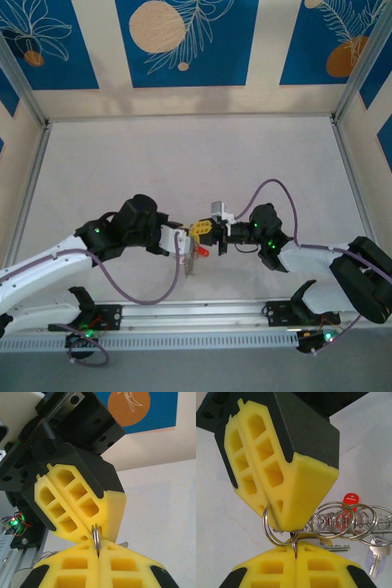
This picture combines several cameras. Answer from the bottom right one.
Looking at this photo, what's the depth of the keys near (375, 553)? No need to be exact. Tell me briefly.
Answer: 0.21 meters from the camera.
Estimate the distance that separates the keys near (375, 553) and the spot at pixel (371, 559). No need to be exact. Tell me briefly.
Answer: Straight line: 0.01 meters.
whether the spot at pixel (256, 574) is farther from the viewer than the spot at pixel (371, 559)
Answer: No
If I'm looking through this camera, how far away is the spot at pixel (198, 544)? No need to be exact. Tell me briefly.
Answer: Roughly 0.48 meters.
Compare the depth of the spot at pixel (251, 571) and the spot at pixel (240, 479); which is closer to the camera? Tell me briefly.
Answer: I'd say the spot at pixel (251, 571).
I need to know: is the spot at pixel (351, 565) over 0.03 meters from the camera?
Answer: Yes
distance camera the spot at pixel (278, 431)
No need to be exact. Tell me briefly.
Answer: Roughly 0.06 meters from the viewpoint.
